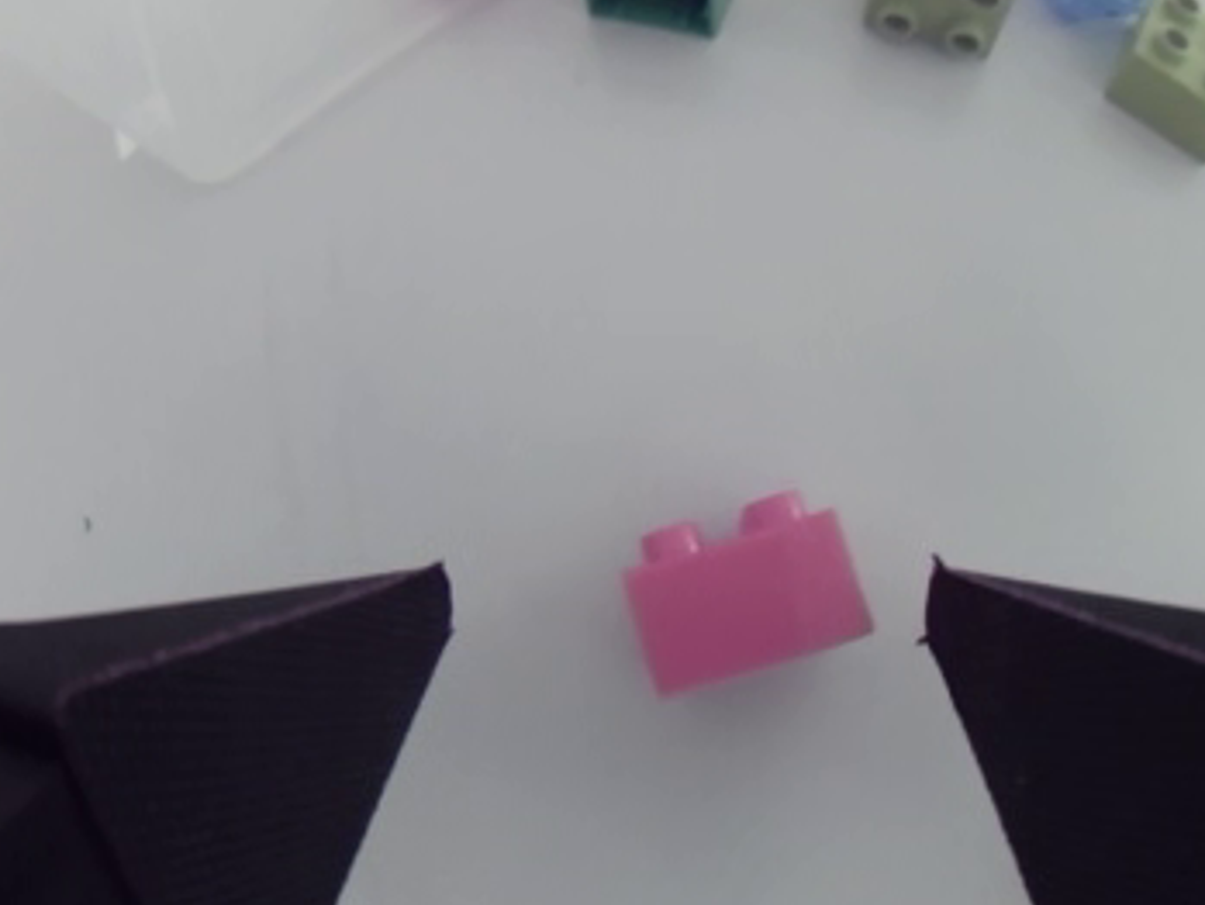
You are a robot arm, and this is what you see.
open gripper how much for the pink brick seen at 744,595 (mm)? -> 19 mm or so.
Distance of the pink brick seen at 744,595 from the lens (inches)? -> 4.1 in.
